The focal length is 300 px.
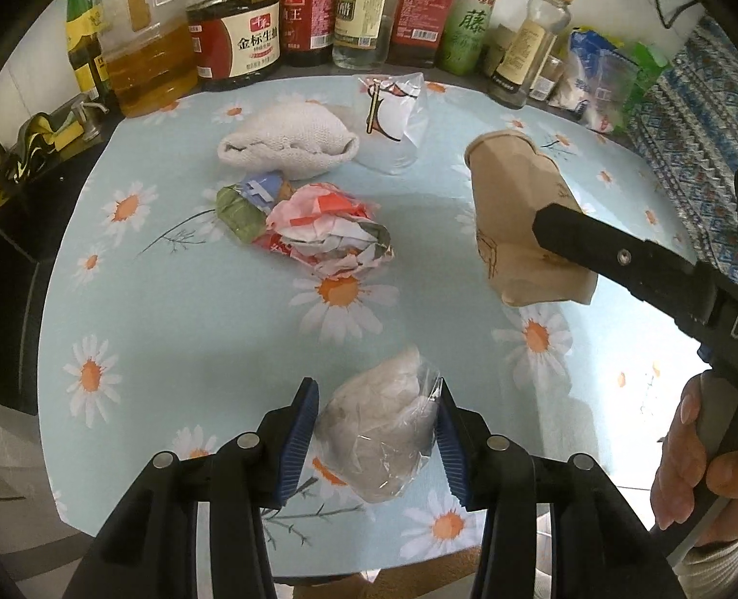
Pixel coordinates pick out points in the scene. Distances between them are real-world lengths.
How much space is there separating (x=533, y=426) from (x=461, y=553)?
93mm

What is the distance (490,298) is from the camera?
0.601 ft

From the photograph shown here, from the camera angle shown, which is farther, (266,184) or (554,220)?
(266,184)

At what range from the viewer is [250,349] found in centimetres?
15.4

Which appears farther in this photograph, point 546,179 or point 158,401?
point 158,401

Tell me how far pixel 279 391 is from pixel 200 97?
323 millimetres

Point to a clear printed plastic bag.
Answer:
(391, 119)

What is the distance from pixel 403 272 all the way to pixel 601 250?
0.118 m

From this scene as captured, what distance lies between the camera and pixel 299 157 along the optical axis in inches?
6.37

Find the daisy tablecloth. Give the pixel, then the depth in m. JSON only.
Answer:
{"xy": [181, 298], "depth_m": 0.159}

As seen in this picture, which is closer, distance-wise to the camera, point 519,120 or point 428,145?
point 428,145

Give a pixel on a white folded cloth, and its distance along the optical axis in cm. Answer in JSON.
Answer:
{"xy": [288, 141], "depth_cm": 15.5}

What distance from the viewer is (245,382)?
0.483ft

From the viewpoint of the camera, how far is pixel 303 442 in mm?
90

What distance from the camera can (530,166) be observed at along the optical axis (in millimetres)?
105

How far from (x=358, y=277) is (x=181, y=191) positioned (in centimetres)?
15.7

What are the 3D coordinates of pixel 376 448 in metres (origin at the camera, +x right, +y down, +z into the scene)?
(0.002, 0.048, 0.087)

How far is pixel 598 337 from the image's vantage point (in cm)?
18.5

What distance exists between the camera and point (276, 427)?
83mm

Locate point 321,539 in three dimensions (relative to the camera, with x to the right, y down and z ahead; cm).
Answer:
(-2.6, 12.9, 12.1)
